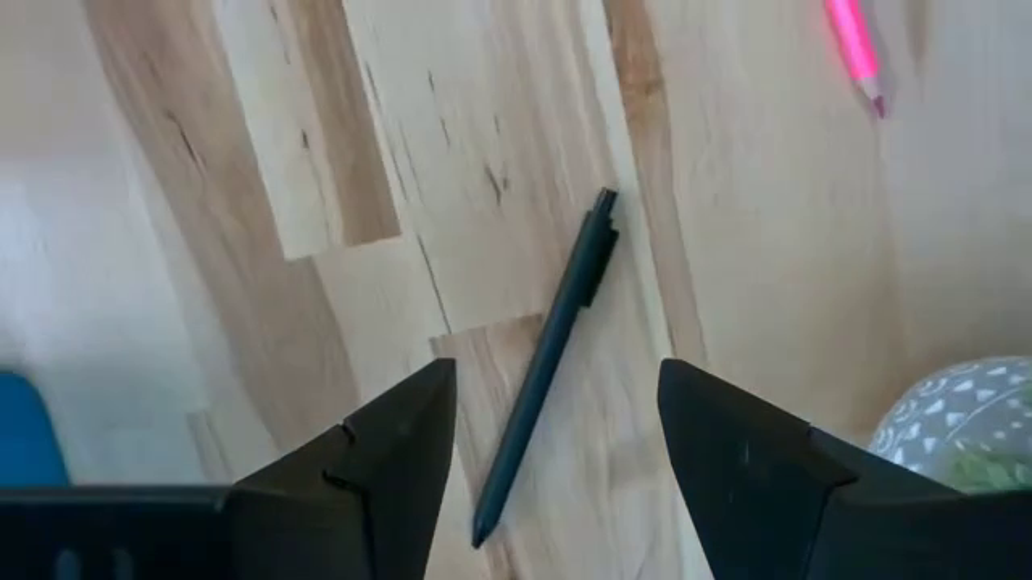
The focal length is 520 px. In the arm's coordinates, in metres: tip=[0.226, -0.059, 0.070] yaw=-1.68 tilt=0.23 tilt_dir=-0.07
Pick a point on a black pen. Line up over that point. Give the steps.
Black pen: pixel (547, 369)
Going straight down, the gripper lands at: (550, 321)
Offset right in the picture ≈ -0.002 m
Offset up in the picture ≈ -0.018 m
Picture right, in the arm's axes = (cos(yaw), sin(yaw)) = (cos(-1.68), sin(-1.68)) = (-0.109, -0.994)
Picture up, in the arm's axes = (-sin(yaw), cos(yaw)) = (0.994, -0.109)
Move = offset right × picture right + offset up × picture up = -0.002 × (-0.109, -0.994) + (-0.018) × (0.994, -0.109) = (-0.018, 0.004) m
Target = tip + move = (0.226, -0.059) + (-0.018, 0.004) = (0.208, -0.055) m
Length of the move = √((-0.018)² + 0.004²) = 0.018 m
Lined up before the move (within 0.02 m)? 0.018 < 0.02, so yes
